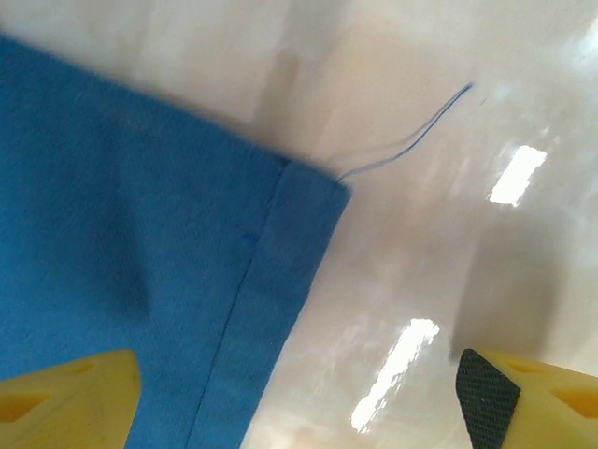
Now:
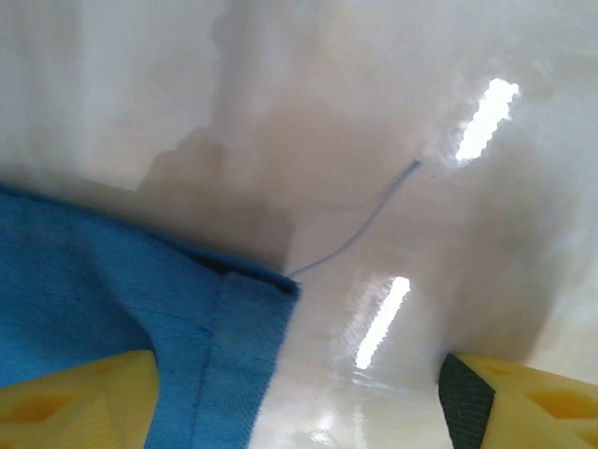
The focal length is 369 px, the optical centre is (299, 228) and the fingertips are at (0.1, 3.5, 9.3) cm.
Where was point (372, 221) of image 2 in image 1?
[419, 139]
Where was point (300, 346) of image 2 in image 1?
[335, 276]
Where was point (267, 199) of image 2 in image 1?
[330, 112]
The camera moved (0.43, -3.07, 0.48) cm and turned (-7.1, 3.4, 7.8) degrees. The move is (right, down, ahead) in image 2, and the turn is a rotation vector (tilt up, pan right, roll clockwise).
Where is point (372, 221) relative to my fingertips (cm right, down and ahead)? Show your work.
In image 1: (419, 139)
Lens distortion: small
Corrected for the turn = (419, 139) rotated by (7.1, -3.4, -7.8) degrees = (383, 76)
Shift in y = 76 - 221 = -145 px
Pixels from centre = 76 - 228 = -152 px
Depth = (focal length · move down - pixels from centre · move ahead) / shift = (369 · (-3.07) - (-152) · 0.48) / (-145) = (-1132.83 - (-72.96)) / (-145) = -1059.87 / (-145) = 7.3 cm
Right of the camera = (x - centre x) · depth / focal length = (372 - 299) · 7.3 / 369 = 1.4 cm
Down from the camera = (y - centre y) · depth / focal length = (221 - 228) · 7.3 / 369 = -0.1 cm
Offset = (right, down, depth) - fingertips = (1.4, -0.1, 7.3) - (0.1, 3.5, 9.3) = (1.3, -3.6, -2.0) cm
Would the fingertips close on that exact spot? no
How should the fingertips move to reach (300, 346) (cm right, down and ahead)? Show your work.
In image 1: (335, 276)
Lens distortion: small
Corrected for the turn = (335, 276) rotated by (7.1, -3.4, -7.8) degrees = (316, 226)
Shift in y = 226 - 346 = -120 px
Pixels from centre = 226 - 228 = -2 px
Depth = (focal length · move down - pixels from centre · move ahead) / shift = (369 · (-3.07) - (-2) · 0.48) / (-120) = (-1132.83 - (-0.96)) / (-120) = -1131.87 / (-120) = 9.4 cm
Right of the camera = (x - centre x) · depth / focal length = (300 - 299) · 9.4 / 369 = 0.0 cm
Down from the camera = (y - centre y) · depth / focal length = (346 - 228) · 9.4 / 369 = 3.0 cm
Offset = (right, down, depth) - fingertips = (0.0, 3.0, 9.4) - (0.1, 3.5, 9.3) = (-0.1, -0.5, 0.1) cm
Would the fingertips close on that exact spot? yes
